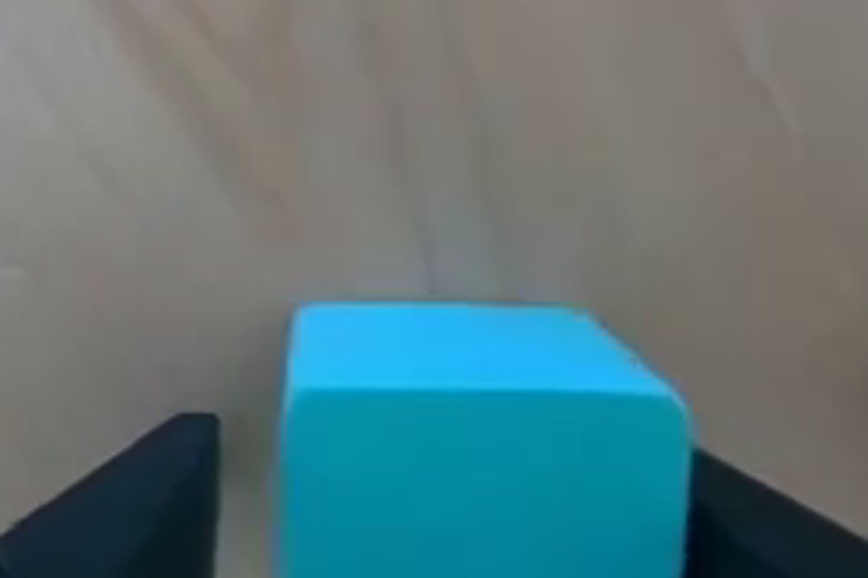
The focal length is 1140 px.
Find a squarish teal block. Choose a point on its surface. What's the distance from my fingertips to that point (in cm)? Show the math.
Where the fingertips would meet: at (416, 468), depth ≈ 11.0 cm
Squarish teal block: at (484, 439), depth ≈ 7.8 cm
Forward = object depth - fingertip depth = 7.8 - 11.0 = -3.2 cm
Right of the fingertips ≈ 0.2 cm
Down from the fingertips ≈ -0.7 cm
Straight-line distance = √(forward² + right² + down²) = √((-3.2)² + 0.2² + (-0.7)²) = 3.3 cm
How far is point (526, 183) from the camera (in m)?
0.12
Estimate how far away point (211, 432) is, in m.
0.10
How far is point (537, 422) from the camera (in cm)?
7.8
